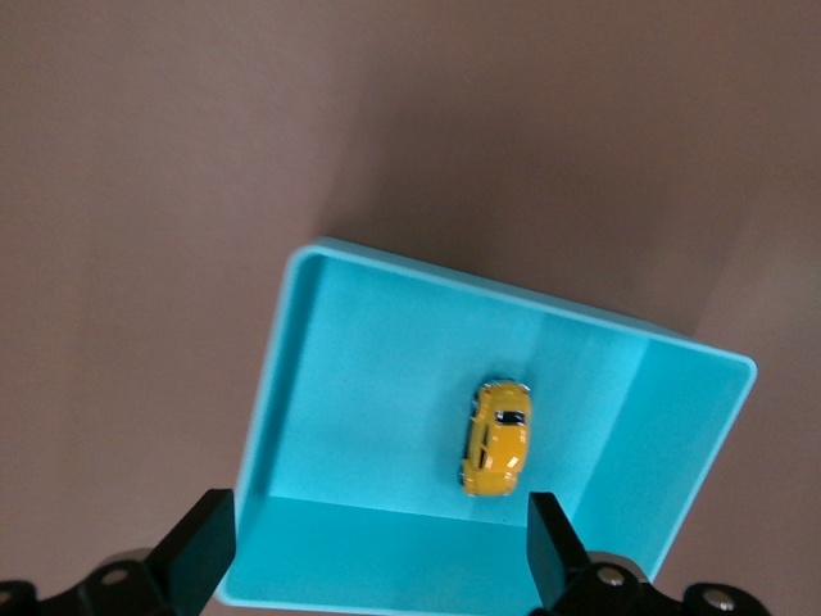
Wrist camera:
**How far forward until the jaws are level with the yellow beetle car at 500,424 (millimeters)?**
Looks like 224 mm.

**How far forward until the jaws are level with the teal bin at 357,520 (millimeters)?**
Looks like 240 mm.

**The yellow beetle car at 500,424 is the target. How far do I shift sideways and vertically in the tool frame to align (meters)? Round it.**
Move 0.08 m right and 0.04 m down.

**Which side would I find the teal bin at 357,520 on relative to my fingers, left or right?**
I'd say left.

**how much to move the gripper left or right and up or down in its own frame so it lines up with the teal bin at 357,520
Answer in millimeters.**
Shift 38 mm left and 132 mm down.

